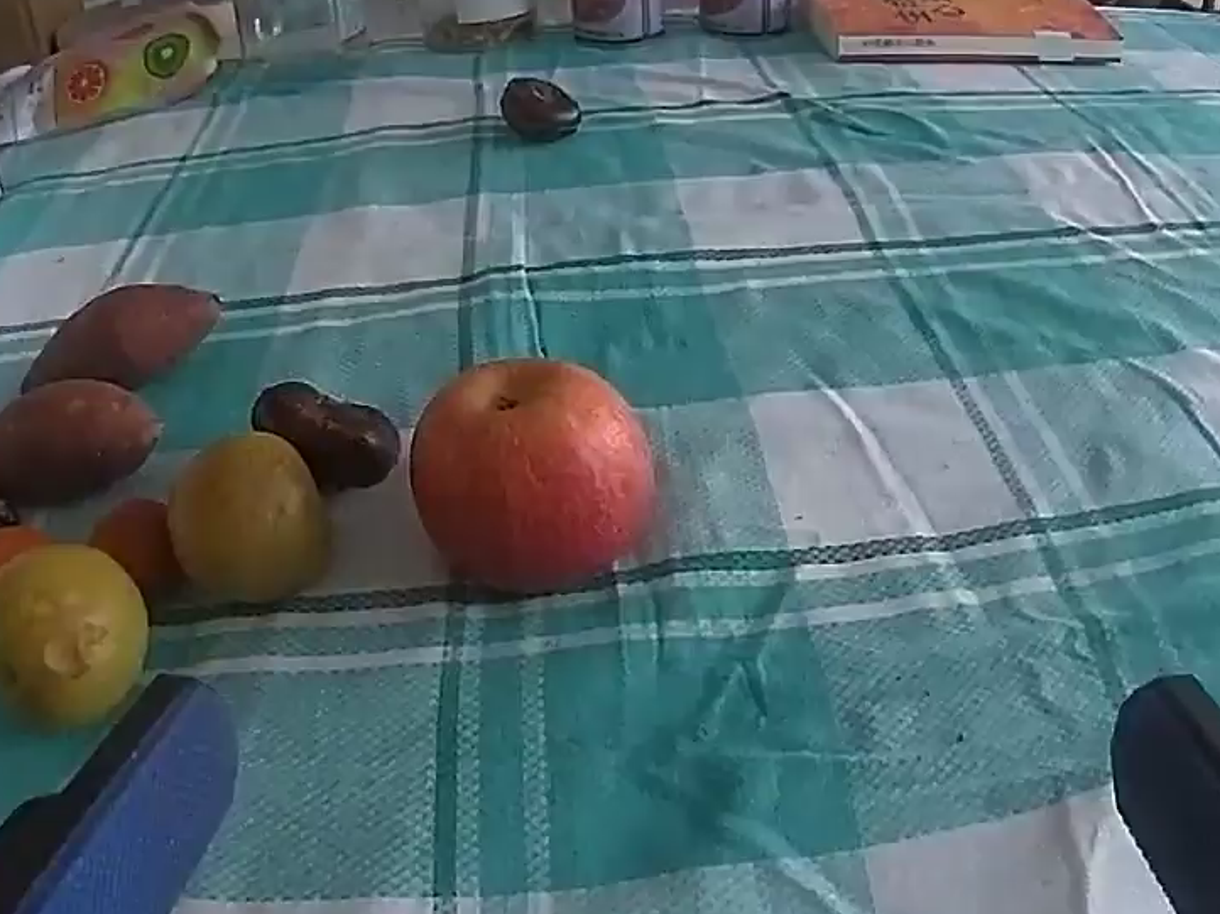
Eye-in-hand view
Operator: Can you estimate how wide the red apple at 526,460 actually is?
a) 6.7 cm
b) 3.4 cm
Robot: a)
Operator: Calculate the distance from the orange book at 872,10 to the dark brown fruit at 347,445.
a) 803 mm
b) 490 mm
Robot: b)
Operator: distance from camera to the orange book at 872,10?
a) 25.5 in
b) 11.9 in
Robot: a)
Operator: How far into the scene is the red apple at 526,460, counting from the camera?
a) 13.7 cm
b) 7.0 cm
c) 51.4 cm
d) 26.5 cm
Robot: d)
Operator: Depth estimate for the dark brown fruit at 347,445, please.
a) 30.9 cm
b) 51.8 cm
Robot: a)
